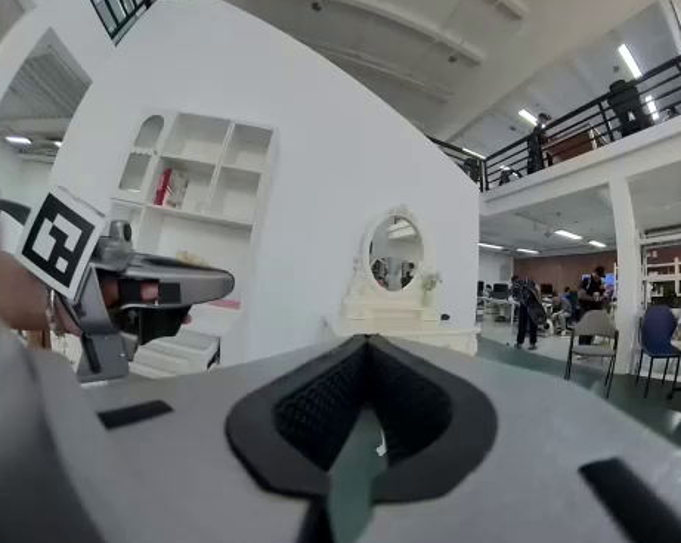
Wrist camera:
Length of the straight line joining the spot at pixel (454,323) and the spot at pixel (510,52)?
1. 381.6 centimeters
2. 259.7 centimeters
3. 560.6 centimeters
3.
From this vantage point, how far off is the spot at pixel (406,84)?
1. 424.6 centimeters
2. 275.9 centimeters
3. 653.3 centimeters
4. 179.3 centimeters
1.
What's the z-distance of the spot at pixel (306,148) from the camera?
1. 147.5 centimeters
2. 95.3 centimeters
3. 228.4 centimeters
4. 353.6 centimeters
1.
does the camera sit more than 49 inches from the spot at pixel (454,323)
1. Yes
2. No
1.
